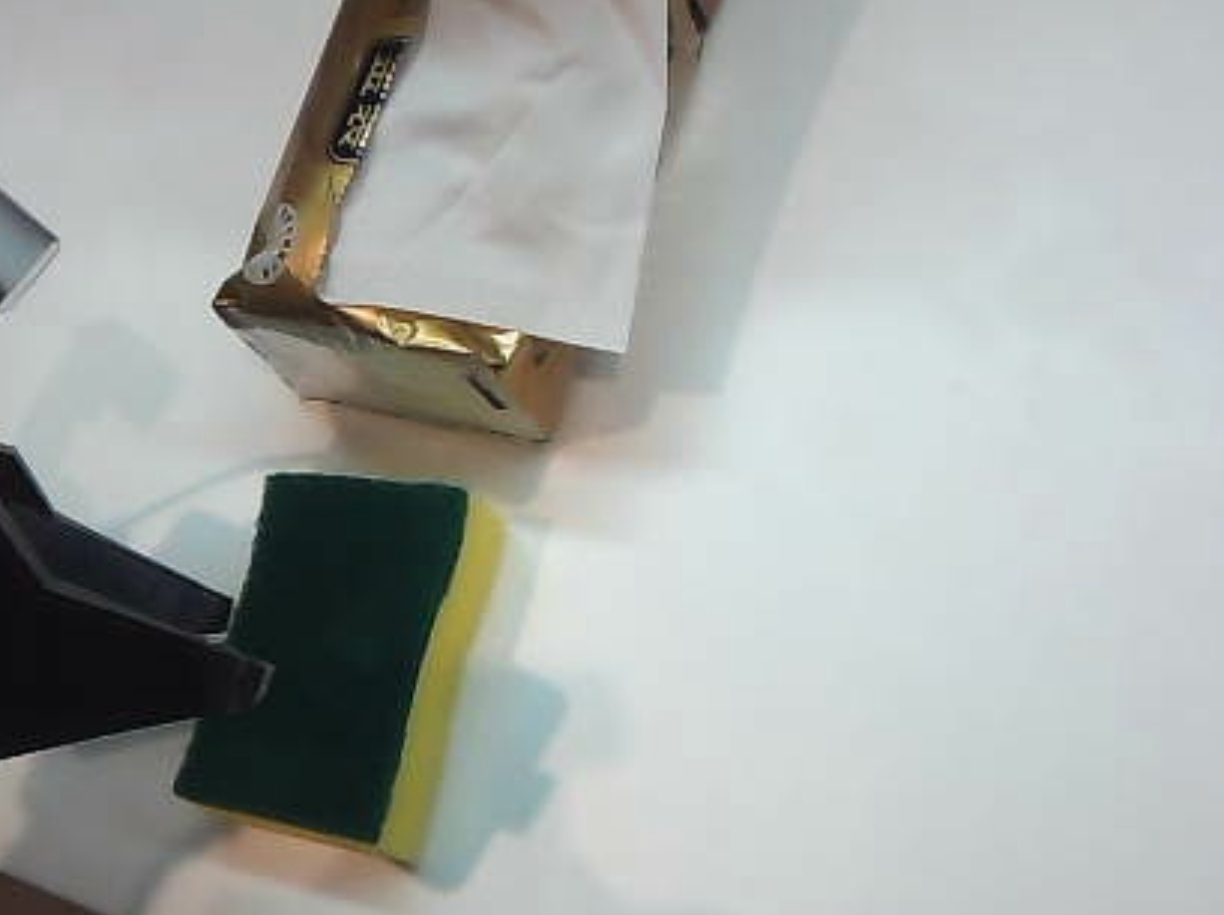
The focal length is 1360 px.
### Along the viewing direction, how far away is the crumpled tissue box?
~37.1 cm

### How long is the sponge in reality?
~10.2 cm

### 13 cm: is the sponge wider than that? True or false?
false

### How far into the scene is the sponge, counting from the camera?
~38.1 cm

